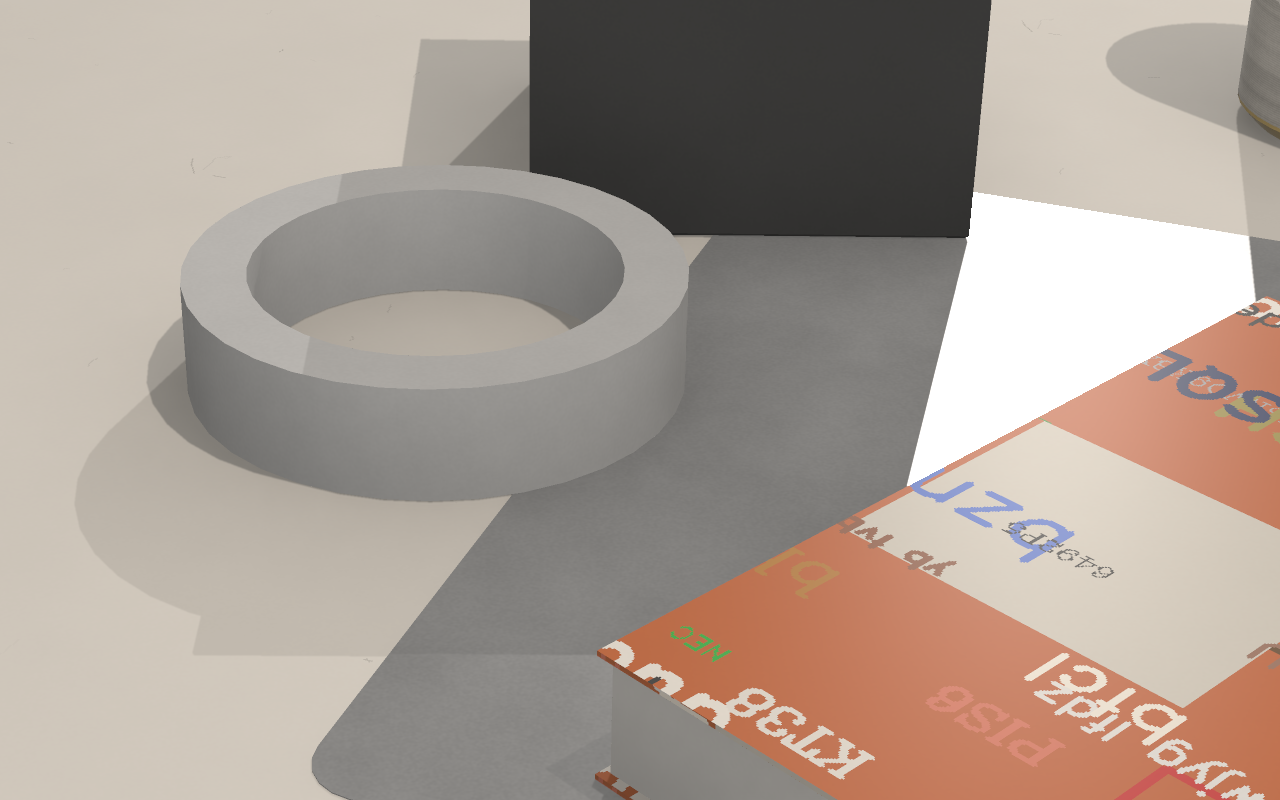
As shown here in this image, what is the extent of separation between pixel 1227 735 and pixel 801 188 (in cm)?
22.8

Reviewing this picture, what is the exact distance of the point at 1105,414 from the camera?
455 mm

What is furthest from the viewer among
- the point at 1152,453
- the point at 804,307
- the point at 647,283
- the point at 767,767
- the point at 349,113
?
the point at 349,113

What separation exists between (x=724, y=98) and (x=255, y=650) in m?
0.191

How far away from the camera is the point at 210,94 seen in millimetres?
644

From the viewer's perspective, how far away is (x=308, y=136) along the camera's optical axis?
621 millimetres

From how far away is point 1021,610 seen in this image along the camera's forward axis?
0.398m

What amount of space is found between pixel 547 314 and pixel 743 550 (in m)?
0.101

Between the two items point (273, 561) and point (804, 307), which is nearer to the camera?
point (273, 561)

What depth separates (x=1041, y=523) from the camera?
0.422 m

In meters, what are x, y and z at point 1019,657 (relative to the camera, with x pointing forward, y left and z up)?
(0.387, -0.059, -0.040)

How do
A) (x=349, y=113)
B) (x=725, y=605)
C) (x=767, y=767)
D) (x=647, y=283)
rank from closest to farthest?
(x=767, y=767) → (x=725, y=605) → (x=647, y=283) → (x=349, y=113)

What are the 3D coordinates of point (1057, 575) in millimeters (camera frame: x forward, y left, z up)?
(408, -68, -29)

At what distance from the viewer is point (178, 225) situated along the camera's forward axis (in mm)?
575

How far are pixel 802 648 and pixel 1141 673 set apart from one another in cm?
5.2

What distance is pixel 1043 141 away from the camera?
0.629 meters

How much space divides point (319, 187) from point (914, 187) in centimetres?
13.6

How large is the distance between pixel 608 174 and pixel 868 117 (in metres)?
0.060

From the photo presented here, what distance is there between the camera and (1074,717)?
374 mm

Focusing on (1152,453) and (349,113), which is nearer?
(1152,453)

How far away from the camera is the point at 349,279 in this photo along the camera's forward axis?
21.26 inches

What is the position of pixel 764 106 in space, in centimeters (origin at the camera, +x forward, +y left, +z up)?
(56.0, -2.8, 6.6)

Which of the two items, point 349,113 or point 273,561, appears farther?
point 349,113
